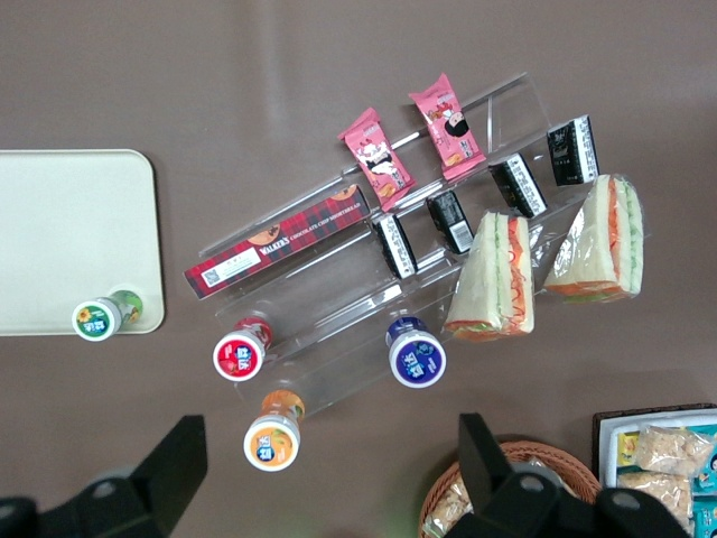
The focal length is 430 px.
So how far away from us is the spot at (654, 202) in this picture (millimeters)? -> I'd say 636 millimeters.
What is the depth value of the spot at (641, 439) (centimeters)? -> The spot at (641, 439) sits about 65.7 centimeters away.
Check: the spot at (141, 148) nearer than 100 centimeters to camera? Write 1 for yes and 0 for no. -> 1
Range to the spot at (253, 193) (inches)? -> I'd say 24.3 inches.
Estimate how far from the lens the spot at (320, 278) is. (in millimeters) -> 628 millimeters or so.
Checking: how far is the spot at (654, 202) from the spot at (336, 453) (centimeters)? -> Just about 61.7 centimeters.
